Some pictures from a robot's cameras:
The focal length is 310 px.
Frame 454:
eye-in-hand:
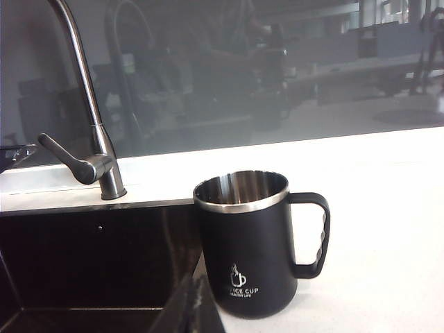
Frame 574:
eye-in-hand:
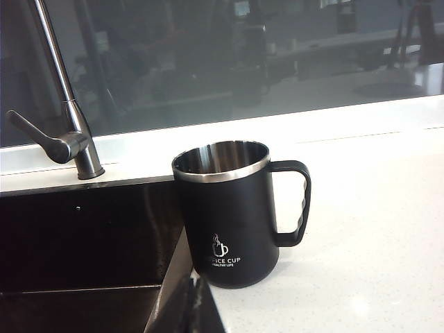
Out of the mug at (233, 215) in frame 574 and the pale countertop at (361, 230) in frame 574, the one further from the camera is the pale countertop.
